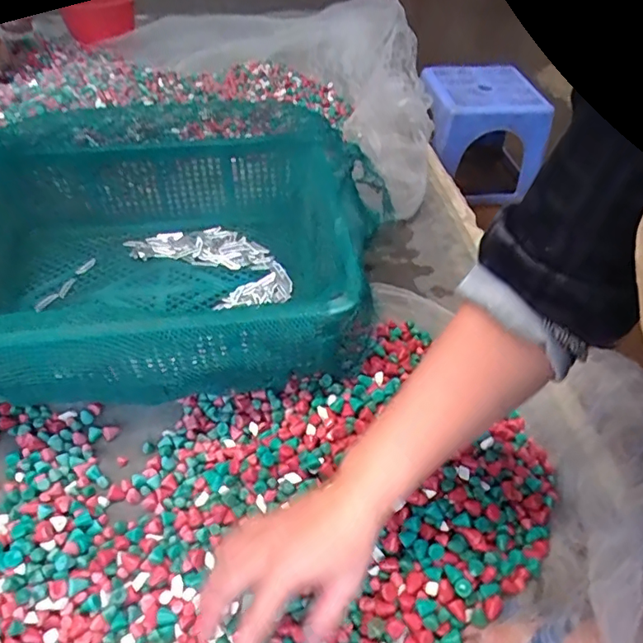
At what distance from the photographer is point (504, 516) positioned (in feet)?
1.593

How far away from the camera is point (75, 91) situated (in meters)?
1.059

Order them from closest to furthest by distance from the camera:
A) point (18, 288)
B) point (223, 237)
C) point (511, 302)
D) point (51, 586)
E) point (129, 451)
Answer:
point (511, 302)
point (51, 586)
point (129, 451)
point (18, 288)
point (223, 237)

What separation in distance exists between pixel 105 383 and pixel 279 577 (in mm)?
265

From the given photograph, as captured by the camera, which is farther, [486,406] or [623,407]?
[623,407]

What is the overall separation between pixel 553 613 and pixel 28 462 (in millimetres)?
505

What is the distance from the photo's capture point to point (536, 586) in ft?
1.531

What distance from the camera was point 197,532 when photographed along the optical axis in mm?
474

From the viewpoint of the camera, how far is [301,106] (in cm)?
114.4

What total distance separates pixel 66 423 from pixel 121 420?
6.1 cm

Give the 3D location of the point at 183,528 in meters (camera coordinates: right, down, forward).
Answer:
(-0.130, 0.194, 0.488)

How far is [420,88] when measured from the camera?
44.89 inches

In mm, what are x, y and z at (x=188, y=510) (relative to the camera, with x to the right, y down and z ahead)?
(-128, 182, 499)

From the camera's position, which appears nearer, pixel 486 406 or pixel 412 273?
pixel 486 406

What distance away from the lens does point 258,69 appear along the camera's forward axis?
4.340 feet

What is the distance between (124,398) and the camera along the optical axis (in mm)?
521

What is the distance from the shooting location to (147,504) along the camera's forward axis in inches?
20.09

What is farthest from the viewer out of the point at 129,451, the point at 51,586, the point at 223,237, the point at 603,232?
the point at 223,237

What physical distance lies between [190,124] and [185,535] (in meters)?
0.835

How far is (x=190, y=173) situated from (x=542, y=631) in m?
0.728

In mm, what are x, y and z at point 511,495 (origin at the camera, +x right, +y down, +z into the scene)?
(185, 169, 504)

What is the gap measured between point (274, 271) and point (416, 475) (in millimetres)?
418

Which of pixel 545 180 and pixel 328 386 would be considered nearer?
pixel 545 180
